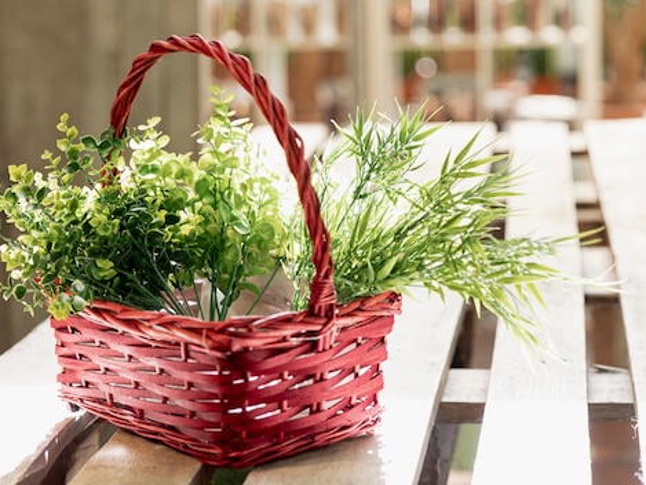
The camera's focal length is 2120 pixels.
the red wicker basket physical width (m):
0.25
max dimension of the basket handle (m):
0.22
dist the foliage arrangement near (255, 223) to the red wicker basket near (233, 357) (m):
0.12
